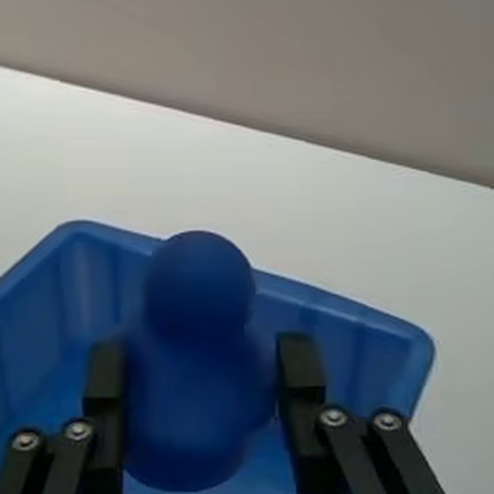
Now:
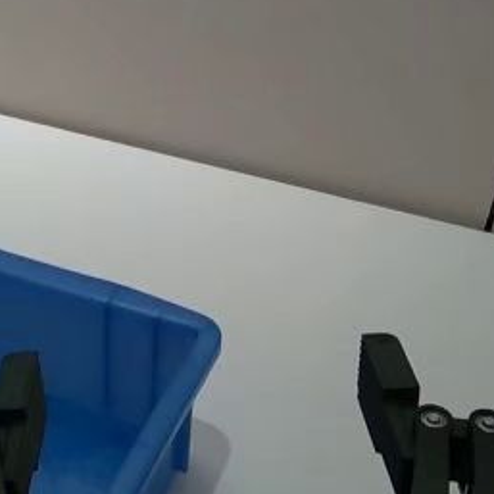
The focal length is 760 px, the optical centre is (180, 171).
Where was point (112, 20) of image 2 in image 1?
[275, 9]
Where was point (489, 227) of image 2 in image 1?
out of view
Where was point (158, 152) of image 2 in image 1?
[318, 144]
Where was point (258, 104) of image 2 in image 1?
[429, 95]
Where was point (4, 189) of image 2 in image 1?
[167, 181]
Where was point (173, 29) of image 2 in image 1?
[340, 18]
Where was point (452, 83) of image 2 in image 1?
out of view
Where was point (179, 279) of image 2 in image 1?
[355, 279]
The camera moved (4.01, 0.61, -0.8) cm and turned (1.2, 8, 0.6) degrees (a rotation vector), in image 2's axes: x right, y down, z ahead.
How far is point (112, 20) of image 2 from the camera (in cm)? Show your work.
In image 1: (275, 9)
Lens distortion: small
Without the rotation = (275, 9) rotated by (-1.2, -8, -0.6) degrees = (167, 26)
Shift in x = 167 - 112 = 55 px
Pixels from centre = 167 - 180 = -13 px
Depth = (focal length * move right - pixels from centre * move ahead) / shift = (760 * 4.01 - (-13) * (-0.8)) / 55 = (3047.6 - 10.4) / 55 = 3037.2 / 55 = 55.2 cm
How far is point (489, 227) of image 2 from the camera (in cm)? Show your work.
In image 1: out of view, so can't triangulate
Estimated depth ≈ 51.9 cm
